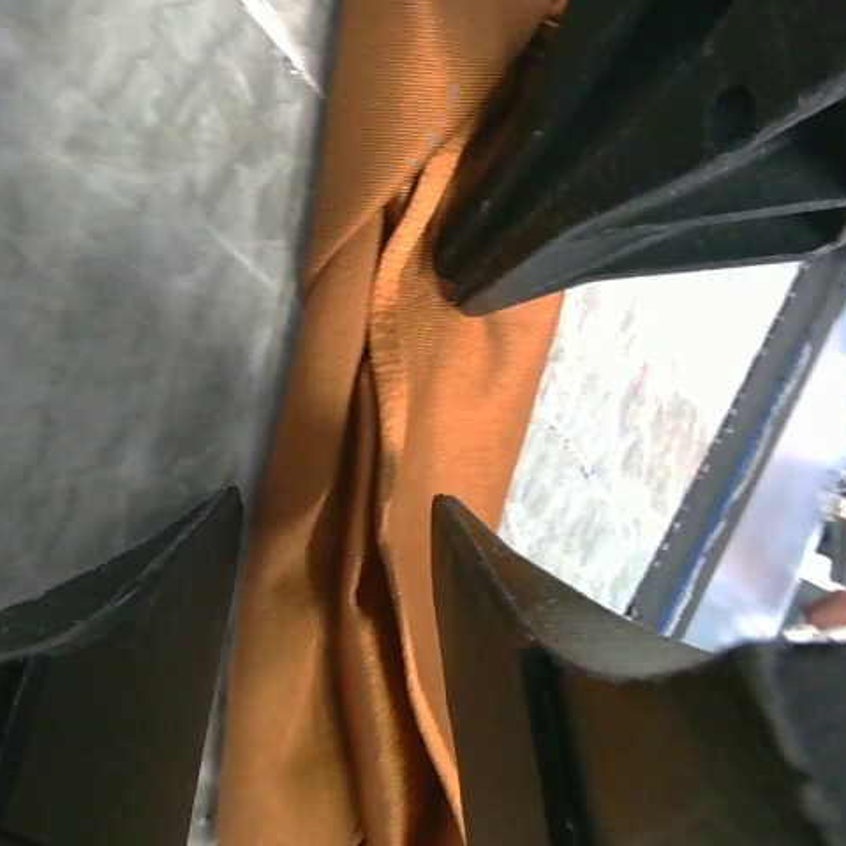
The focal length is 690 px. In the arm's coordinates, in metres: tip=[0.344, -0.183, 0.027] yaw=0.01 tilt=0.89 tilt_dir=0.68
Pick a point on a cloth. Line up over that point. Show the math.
Cloth: at (409, 395)
Going straight down, the gripper lands at: (310, 497)
Offset right in the image ≈ 0.028 m
Offset up in the image ≈ 0.018 m
Image right, in the arm's axes = (cos(yaw), sin(yaw)) = (cos(0.01), sin(0.01)) = (1.000, 0.010)
Image up, in the arm's axes = (-sin(yaw), cos(yaw)) = (-0.010, 1.000)
Move = offset right × image right + offset up × image up = 0.028 × (1.000, 0.010) + 0.018 × (-0.010, 1.000) = (0.028, 0.018) m
Target = tip + move = (0.344, -0.183) + (0.028, 0.018) = (0.372, -0.165) m
Distance to move = √(0.028² + 0.018²) = 0.033 m
Lined up to begin with (within 0.02 m)? 0.033 ≥ 0.02, so no
